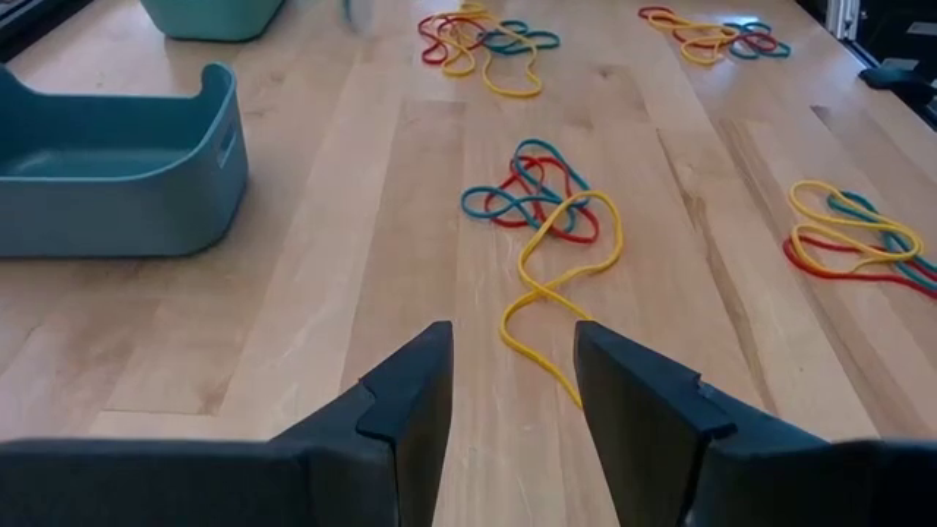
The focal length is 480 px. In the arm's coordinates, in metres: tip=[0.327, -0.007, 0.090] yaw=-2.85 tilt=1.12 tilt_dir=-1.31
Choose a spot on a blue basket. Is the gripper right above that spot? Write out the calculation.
Blue basket: pixel (125, 166)
Spot straight below the gripper: (482, 496)
Offset right in the picture ≈ -0.212 m
Offset up in the picture ≈ 0.175 m
Picture right, in the arm's axes = (cos(yaw), sin(yaw)) = (cos(-2.85), sin(-2.85)) = (-0.958, -0.287)
Picture up, in the arm's axes = (-sin(yaw), cos(yaw)) = (0.287, -0.958)
Move = offset right × picture right + offset up × picture up = -0.212 × (-0.958, -0.287) + 0.175 × (0.287, -0.958) = (0.253, -0.107) m
New position = tip + move = (0.327, -0.007) + (0.253, -0.107) = (0.580, -0.114) m
Length of the move = √(0.253² + (-0.107)²) = 0.275 m
Lined up (within 0.02 m)? 0.275 ≥ 0.02, so no
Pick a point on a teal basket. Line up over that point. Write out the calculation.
Teal basket: pixel (207, 24)
Spot straight below the gripper: (482, 496)
Offset right in the picture ≈ -0.219 m
Offset up in the picture ≈ 0.338 m
Picture right, in the arm's axes = (cos(yaw), sin(yaw)) = (cos(-2.85), sin(-2.85)) = (-0.958, -0.287)
Picture up, in the arm's axes = (-sin(yaw), cos(yaw)) = (0.287, -0.958)
Move = offset right × picture right + offset up × picture up = -0.219 × (-0.958, -0.287) + 0.338 × (0.287, -0.958) = (0.307, -0.261) m
New position = tip + move = (0.327, -0.007) + (0.307, -0.261) = (0.634, -0.268) m
Length of the move = √(0.307² + (-0.261)²) = 0.403 m
Lined up before moving (within 0.02 m)? 0.403 ≥ 0.02, so no
